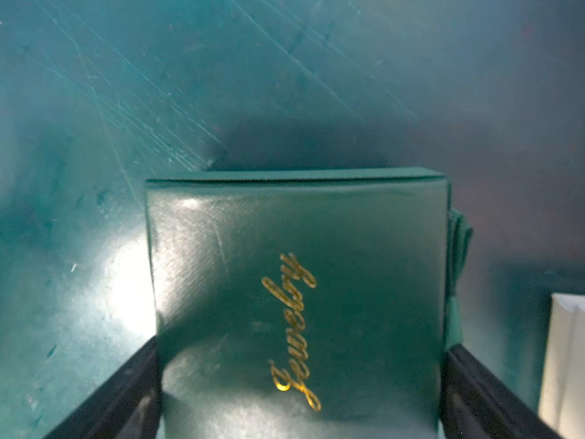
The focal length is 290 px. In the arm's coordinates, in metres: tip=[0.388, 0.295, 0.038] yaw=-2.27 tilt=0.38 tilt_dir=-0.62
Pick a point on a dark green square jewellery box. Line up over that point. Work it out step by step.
Dark green square jewellery box: at (306, 267)
Where the gripper would land: (308, 362)
Gap right in the image ≈ -0.001 m
Gap up in the image ≈ 0.034 m
Image right, in the arm's axes = (cos(yaw), sin(yaw)) = (cos(-2.27), sin(-2.27)) = (-0.644, -0.765)
Image up, in the arm's axes = (-sin(yaw), cos(yaw)) = (0.765, -0.644)
Move = gap right * image right + gap up * image up = -0.001 * (-0.644, -0.765) + 0.034 * (0.765, -0.644) = (0.027, -0.021) m
Goal = tip + move = (0.388, 0.295) + (0.027, -0.021) = (0.415, 0.274) m
Distance to move = sqrt(0.027^2 + (-0.021)^2) = 0.034 m
Lined up before the move (within 0.02 m)? 0.034 >= 0.02, so no
